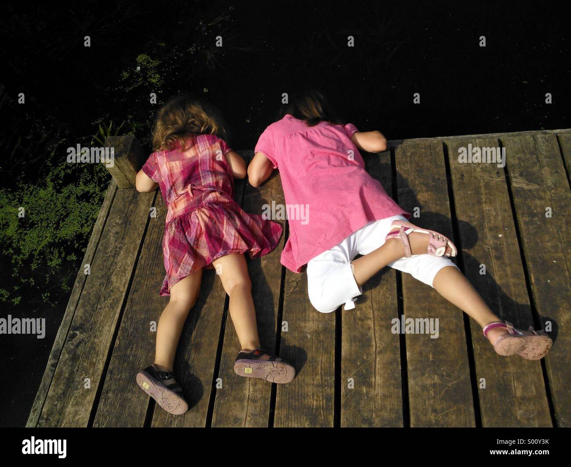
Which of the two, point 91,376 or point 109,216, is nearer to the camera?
point 91,376

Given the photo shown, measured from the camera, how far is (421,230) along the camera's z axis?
192 centimetres

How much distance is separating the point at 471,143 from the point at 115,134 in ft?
7.63

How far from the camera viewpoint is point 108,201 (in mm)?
2588

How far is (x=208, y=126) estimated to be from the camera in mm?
2494

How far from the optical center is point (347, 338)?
1984 millimetres

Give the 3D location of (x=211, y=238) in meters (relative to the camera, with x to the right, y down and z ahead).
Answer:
(-0.32, 0.02, 2.17)

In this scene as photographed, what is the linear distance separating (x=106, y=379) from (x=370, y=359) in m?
1.05

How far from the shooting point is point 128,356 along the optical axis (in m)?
2.06

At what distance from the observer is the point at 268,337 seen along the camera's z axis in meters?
2.03

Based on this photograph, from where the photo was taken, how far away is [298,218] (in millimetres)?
2162

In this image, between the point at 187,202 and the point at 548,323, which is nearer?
the point at 548,323

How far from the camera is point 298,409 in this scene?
6.11ft

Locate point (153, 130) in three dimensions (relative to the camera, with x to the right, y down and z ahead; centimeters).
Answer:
(-69, -54, 263)

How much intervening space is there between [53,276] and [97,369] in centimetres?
124

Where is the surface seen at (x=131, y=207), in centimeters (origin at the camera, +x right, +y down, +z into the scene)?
(-77, -13, 253)

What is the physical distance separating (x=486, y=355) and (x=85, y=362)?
159cm

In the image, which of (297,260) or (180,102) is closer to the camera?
(297,260)

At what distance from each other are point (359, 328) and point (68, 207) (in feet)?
7.25

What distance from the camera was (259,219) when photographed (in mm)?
2332

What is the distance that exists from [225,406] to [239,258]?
0.61m
